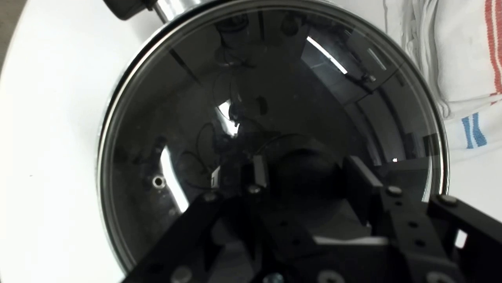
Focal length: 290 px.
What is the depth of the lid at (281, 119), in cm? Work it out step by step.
Real span ≈ 23.5 cm
Endpoints: (99, 146), (431, 97)
Span in the image = √((431 − 99)² + (146 − 97)²) = 336 px
Depth = focal length × real span / span in the image = 290 × 23.5 / 336 = 20.3 cm
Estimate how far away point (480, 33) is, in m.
0.293
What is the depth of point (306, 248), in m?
0.085
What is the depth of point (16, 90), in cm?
27.4
